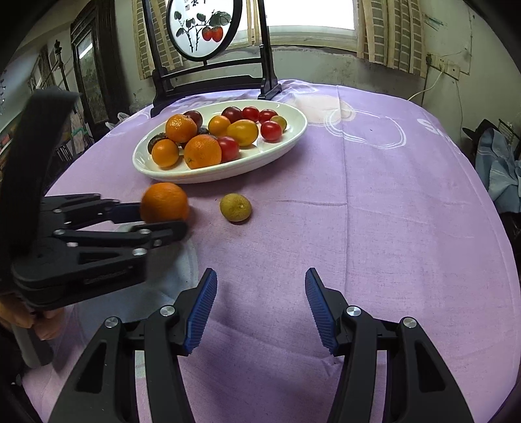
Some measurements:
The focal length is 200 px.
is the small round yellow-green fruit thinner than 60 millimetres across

yes

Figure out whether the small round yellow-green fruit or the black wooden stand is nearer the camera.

the small round yellow-green fruit

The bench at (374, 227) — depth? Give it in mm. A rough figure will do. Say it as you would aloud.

one hundred sixty millimetres

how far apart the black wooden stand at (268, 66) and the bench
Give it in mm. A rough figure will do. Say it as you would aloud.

four hundred twenty-one millimetres

